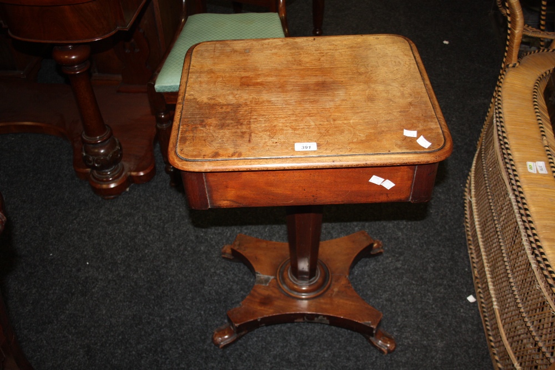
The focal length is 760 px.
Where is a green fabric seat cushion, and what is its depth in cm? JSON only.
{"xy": [213, 33], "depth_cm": 228.1}
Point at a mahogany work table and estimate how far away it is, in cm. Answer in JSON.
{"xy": [306, 159], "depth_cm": 150.7}
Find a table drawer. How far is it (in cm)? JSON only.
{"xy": [308, 187], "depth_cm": 157.7}
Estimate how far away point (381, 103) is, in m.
1.61
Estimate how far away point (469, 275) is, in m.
2.23
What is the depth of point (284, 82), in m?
1.68
